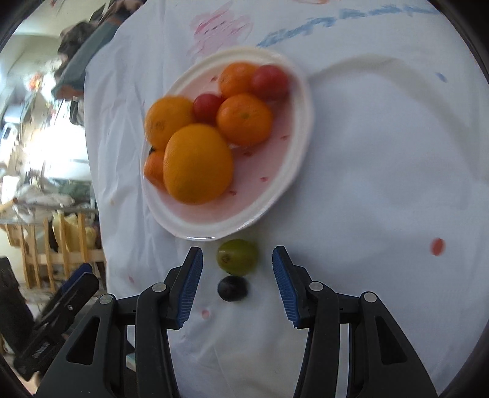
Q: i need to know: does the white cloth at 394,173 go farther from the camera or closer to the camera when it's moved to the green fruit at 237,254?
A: farther
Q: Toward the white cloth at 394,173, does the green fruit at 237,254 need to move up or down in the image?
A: up
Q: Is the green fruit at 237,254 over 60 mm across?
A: no
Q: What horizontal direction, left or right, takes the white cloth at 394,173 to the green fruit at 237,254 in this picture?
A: left
